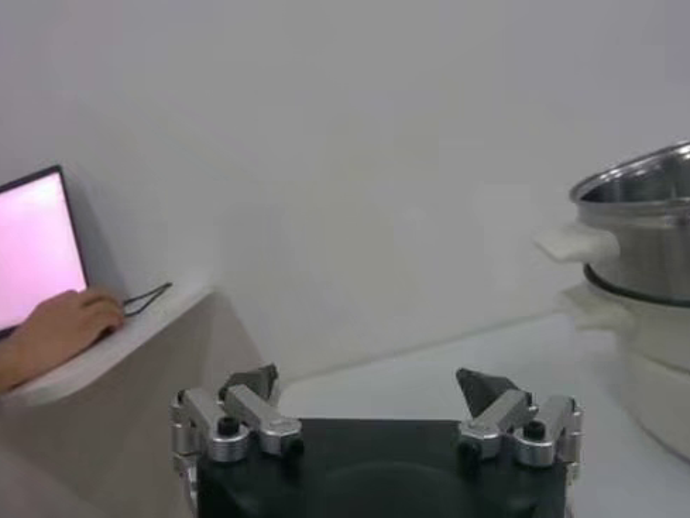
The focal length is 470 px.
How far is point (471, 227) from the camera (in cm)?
69.7
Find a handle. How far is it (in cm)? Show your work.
Pixel: (572, 244)
Endpoints: (535, 243), (617, 243)
Apparent span = 617 - 535 = 82 px
True span ≈ 6.7 cm
Depth = focal length · true span / apparent span = 470 · 6.7 / 82 = 38.4 cm
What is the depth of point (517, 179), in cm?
67.3
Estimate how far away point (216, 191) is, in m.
0.734
